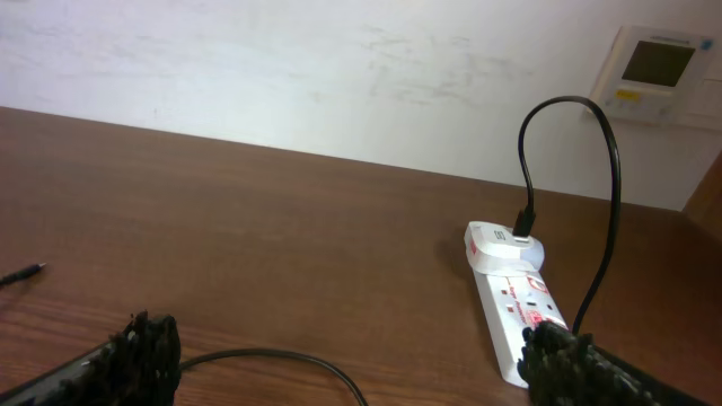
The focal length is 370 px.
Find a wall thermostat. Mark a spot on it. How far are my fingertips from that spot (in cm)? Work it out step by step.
Where the fingertips would meet: at (357, 336), depth ~ 9.5 cm
Wall thermostat: at (660, 68), depth ~ 51.7 cm
Ahead = object depth - fingertip depth = 51.7 - 9.5 = 42.2 cm
Right of the fingertips ~ 43.2 cm
Down from the fingertips ~ -22.5 cm
Distance = sqrt(ahead**2 + right**2 + down**2) = sqrt(42.2**2 + 43.2**2 + (-22.5)**2) = 64.4 cm
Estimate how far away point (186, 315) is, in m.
0.30
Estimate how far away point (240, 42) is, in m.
0.55
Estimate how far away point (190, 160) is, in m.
0.55
